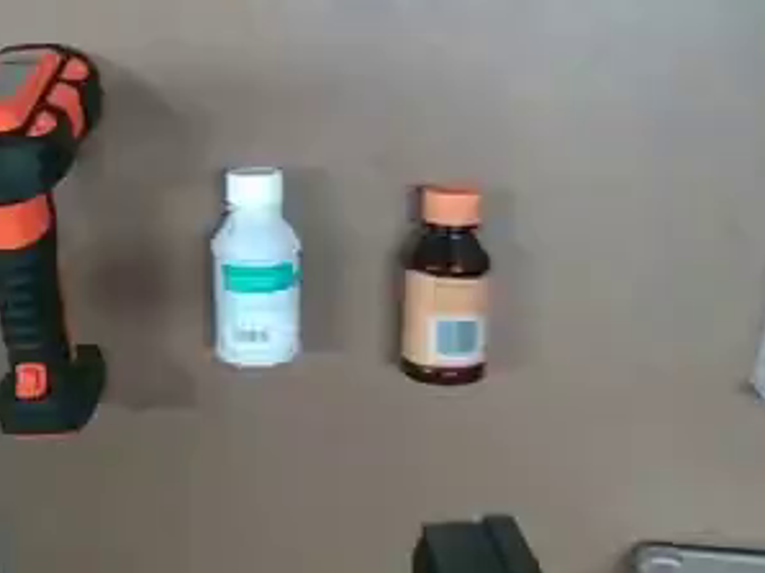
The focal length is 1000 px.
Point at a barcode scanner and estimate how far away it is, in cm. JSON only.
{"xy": [1, 147], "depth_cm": 45.1}
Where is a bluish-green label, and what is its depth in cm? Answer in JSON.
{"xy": [247, 281], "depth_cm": 50.7}
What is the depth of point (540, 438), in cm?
55.6
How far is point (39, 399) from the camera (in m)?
0.496
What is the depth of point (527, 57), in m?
0.508
